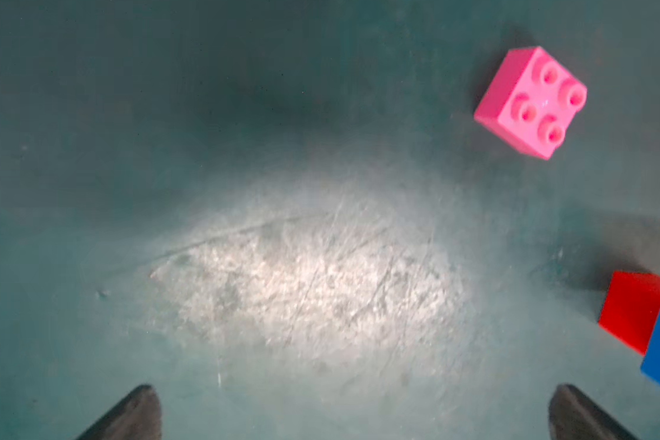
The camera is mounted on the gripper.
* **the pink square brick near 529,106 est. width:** 3.6 centimeters
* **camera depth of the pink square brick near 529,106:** 15.8 centimeters
